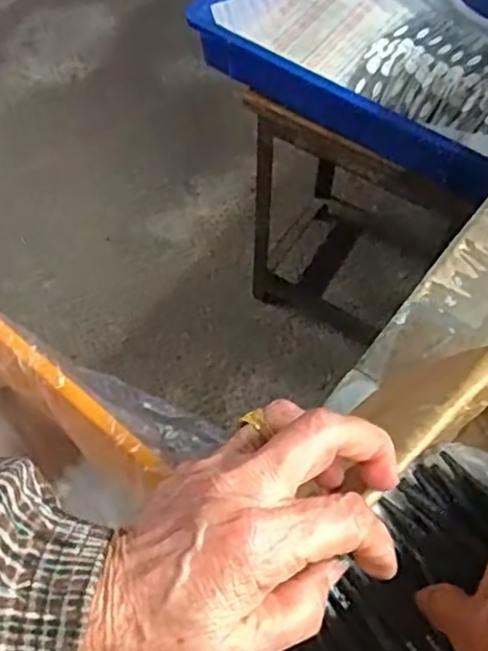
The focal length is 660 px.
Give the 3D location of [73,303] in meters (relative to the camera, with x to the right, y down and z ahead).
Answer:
(-0.322, -0.042, 1.241)

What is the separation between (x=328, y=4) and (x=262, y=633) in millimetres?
885

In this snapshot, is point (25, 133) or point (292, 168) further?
point (25, 133)

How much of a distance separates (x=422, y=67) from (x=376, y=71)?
0.056 m

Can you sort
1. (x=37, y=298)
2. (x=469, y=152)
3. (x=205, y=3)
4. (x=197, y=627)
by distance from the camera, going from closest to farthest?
(x=197, y=627), (x=469, y=152), (x=205, y=3), (x=37, y=298)

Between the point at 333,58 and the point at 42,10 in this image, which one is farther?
the point at 42,10

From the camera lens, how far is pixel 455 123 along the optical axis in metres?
0.776

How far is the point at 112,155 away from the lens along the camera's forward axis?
1.445 metres

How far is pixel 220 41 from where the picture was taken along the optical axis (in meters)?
0.776

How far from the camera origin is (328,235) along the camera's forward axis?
132.2 cm

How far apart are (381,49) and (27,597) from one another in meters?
0.810

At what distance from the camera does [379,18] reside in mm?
891

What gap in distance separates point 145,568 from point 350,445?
8.6cm

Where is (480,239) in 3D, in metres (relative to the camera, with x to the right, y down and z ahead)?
(0.187, -0.068, 0.516)

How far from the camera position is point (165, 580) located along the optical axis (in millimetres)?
222

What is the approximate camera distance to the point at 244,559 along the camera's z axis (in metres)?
0.218

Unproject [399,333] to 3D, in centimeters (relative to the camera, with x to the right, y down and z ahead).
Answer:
(11.3, 0.5, 47.5)

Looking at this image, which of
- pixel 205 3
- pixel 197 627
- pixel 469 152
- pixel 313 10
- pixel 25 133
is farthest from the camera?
pixel 25 133

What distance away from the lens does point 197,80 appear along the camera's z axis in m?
1.502

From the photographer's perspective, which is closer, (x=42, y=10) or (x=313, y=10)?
(x=313, y=10)

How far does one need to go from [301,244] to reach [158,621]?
3.663 feet

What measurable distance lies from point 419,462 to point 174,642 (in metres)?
0.209

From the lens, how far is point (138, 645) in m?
0.218
